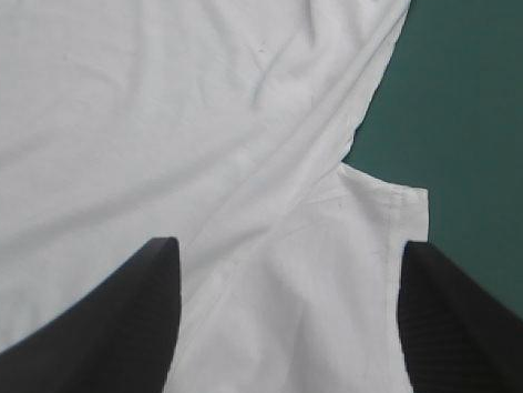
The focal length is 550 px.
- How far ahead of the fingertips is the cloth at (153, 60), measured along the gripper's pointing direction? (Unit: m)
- ~0.293 meters.
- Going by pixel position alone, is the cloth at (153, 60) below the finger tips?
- No.
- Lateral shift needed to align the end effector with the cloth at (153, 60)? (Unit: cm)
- Left 9.8 centimeters.
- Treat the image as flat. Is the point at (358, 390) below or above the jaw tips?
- Below.
